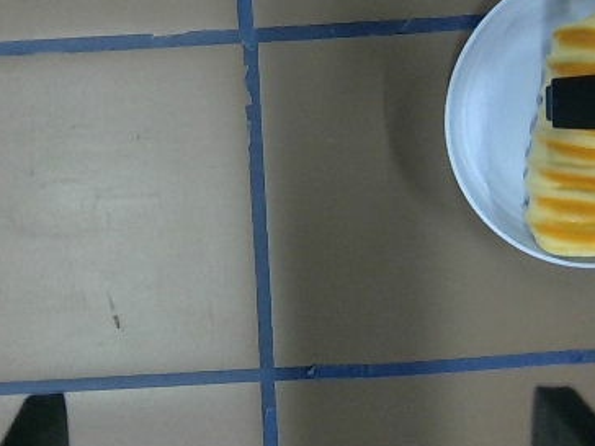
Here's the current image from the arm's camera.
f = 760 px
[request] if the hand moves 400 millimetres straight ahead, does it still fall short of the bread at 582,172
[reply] nope
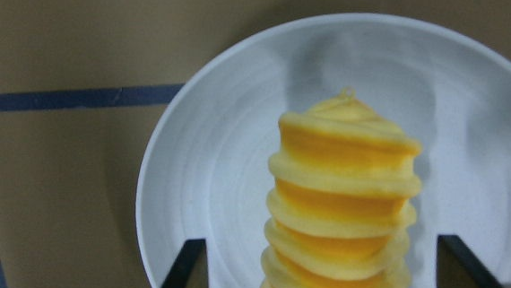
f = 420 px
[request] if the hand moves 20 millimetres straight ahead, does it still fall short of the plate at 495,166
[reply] yep
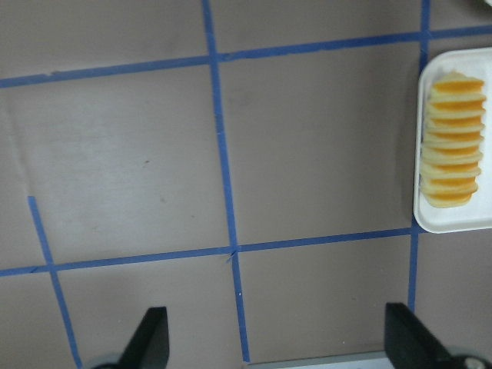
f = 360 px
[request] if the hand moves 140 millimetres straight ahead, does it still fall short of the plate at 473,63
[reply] yep
